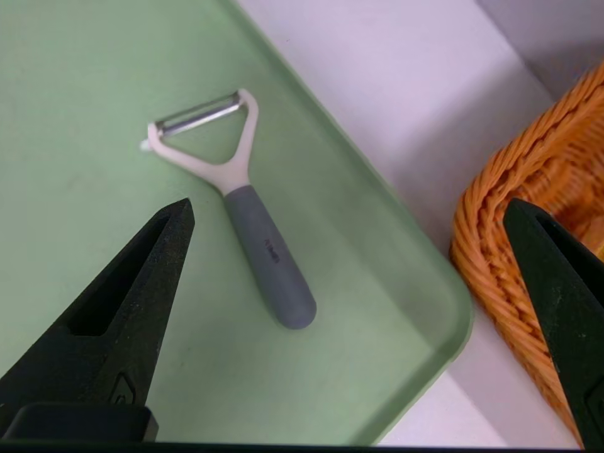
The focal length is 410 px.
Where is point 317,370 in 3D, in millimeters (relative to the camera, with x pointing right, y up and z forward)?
(9, -84, 237)

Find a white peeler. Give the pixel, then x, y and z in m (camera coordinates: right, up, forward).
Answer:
(239,188), at (-0.035, 0.021, 0.229)

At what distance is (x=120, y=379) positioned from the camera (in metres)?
0.07

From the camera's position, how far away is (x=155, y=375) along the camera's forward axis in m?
0.22

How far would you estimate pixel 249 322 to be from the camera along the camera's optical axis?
0.23m

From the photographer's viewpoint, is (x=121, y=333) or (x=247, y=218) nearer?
(x=121, y=333)

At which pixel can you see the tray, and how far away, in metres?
(0, 125), 0.223 metres

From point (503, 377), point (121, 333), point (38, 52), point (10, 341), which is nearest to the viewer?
point (121, 333)

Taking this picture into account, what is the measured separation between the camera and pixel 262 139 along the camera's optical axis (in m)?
0.25

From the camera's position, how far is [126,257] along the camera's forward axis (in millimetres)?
92

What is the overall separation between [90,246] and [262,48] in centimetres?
15.6

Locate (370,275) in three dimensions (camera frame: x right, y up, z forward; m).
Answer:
(0.042, -0.030, 0.253)

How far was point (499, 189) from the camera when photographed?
0.610 feet

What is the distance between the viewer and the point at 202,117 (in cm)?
24.4

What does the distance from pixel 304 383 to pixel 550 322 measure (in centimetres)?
16.7

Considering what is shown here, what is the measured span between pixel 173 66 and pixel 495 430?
304 mm

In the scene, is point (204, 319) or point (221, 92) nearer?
point (204, 319)

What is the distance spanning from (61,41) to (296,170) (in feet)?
0.51

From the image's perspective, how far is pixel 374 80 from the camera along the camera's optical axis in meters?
0.28
